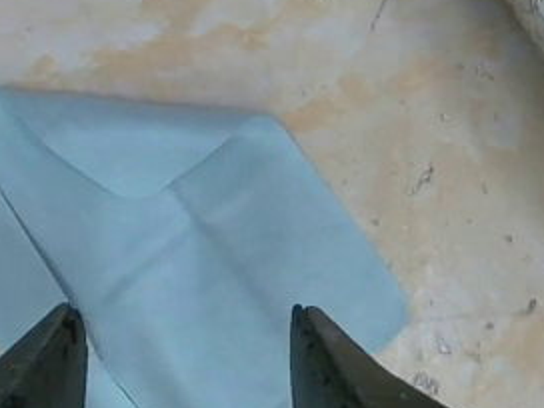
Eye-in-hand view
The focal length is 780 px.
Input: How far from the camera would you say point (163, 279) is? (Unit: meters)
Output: 0.229 m
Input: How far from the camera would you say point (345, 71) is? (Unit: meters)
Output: 0.245 m
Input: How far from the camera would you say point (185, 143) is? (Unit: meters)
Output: 0.219 m
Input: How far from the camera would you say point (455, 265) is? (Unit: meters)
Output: 0.252 m
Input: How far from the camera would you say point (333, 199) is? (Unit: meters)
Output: 0.243 m
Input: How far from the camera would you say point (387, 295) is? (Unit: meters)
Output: 0.246 m
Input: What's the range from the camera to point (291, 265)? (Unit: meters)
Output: 0.239 m
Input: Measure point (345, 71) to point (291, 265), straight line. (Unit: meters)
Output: 0.062 m
